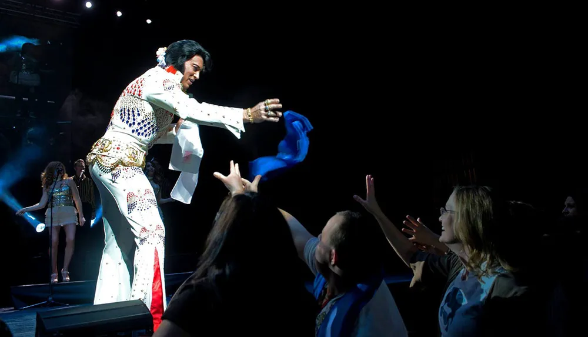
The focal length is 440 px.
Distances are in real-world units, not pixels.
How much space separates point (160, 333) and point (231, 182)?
2.62 feet

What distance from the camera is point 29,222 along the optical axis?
686 cm

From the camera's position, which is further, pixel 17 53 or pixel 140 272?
pixel 17 53

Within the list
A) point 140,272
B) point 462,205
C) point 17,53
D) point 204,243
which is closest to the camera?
point 204,243

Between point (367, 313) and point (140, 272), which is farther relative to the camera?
point (140, 272)

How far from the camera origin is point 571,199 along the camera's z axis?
3021mm

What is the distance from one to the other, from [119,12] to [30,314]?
13.6 ft

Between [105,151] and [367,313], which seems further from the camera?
[105,151]

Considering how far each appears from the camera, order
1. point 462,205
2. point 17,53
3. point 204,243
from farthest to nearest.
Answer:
point 17,53, point 462,205, point 204,243

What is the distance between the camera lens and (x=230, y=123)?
236 cm

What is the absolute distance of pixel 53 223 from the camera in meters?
5.98

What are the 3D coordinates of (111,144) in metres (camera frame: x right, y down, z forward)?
(-0.95, -0.12, 2.30)

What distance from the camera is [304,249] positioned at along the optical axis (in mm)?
1741

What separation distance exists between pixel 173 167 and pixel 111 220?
45 cm

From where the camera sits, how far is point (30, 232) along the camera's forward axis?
6.88 m

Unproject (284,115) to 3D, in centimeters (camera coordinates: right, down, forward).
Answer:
(-6, -32, 270)

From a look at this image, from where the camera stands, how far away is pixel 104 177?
2.28 m

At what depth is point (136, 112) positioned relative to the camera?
7.70ft

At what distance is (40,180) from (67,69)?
5.93 feet

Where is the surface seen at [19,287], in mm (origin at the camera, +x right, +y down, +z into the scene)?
(-2777, 1206, 4473)

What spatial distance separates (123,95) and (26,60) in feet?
17.5

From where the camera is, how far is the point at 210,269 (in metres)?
1.04

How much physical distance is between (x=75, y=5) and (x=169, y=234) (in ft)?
12.3
